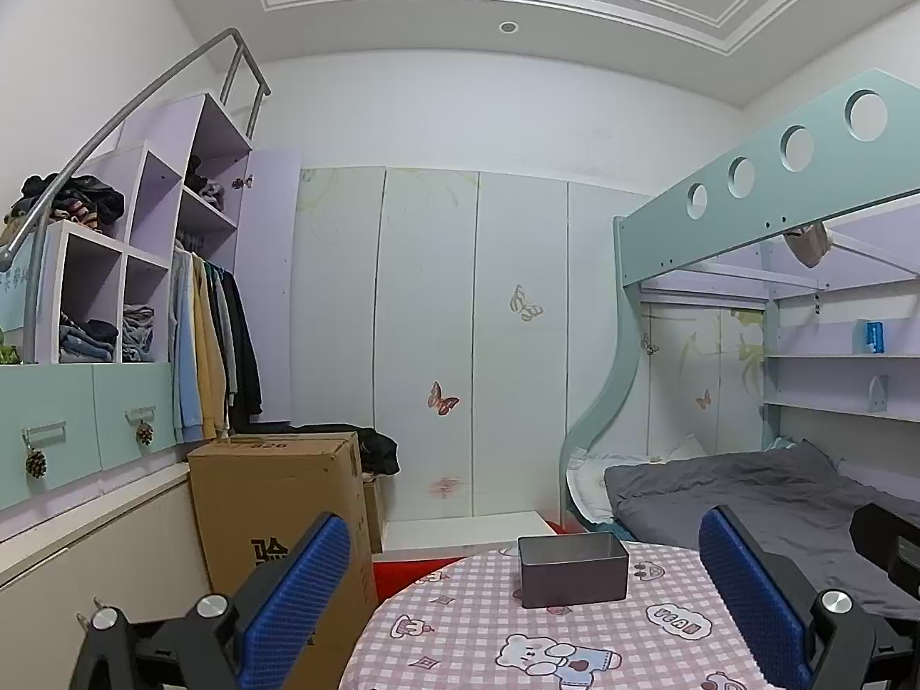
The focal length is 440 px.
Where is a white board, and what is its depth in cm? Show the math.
Position in the image: (520, 250)
Edge pixels: (474, 345), (566, 347)
Size in the image = sqrt((566 - 474)**2 + (347 - 345)**2) = 92 px
Real size ~ 38.3 cm
Distance = focal length * real size / size in the image = 440 * 38.3 / 92 = 183.2 cm
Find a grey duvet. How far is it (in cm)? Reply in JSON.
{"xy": [793, 501], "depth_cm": 130.8}
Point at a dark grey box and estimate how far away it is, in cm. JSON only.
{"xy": [571, 569], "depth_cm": 52.7}
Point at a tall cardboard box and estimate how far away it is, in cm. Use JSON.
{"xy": [258, 489], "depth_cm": 91.0}
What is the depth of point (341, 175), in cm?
157.9
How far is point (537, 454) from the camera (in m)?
1.82
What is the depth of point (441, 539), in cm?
151.3
